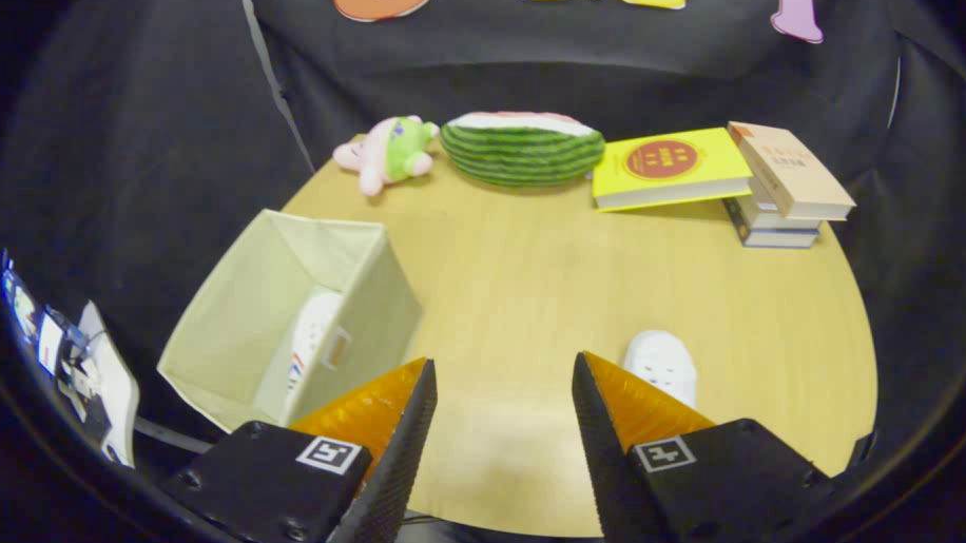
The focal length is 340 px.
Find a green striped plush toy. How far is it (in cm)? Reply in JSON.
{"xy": [510, 149], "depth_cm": 53.6}
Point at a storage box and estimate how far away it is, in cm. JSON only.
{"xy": [294, 254], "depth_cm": 41.5}
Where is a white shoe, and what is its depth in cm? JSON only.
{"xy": [655, 360], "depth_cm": 31.1}
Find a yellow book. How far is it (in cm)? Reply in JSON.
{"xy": [679, 167], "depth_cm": 51.0}
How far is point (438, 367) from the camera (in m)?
0.367
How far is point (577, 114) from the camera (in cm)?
73.8
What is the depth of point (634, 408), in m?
0.094
